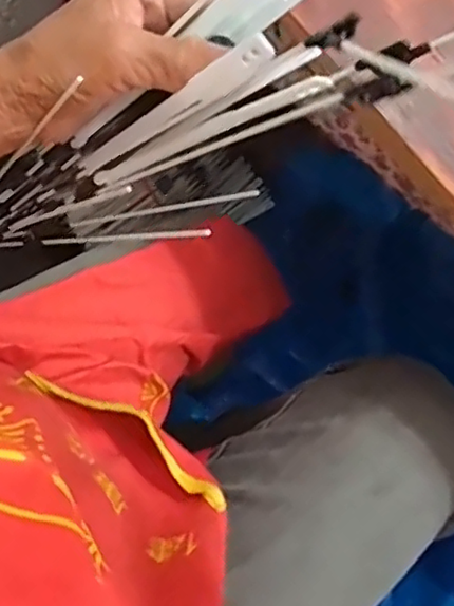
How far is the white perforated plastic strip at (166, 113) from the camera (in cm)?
30.9
